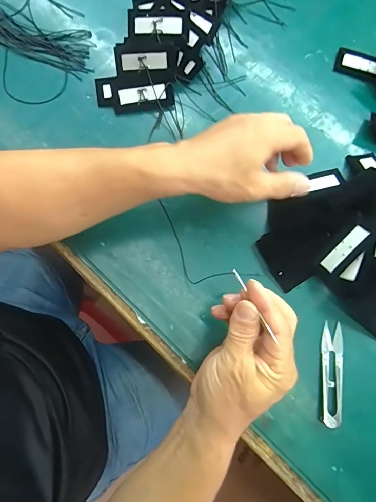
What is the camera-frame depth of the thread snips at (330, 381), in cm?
36.4
